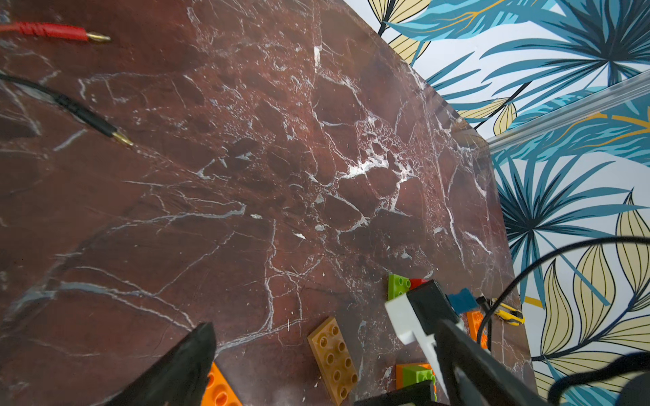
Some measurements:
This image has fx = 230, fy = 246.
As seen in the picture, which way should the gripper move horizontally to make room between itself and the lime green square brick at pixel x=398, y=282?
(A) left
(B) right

(A)

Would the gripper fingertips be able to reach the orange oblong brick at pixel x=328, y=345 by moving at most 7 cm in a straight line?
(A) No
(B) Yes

(A)

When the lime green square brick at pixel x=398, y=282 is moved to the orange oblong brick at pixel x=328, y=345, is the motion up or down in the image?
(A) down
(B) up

(A)

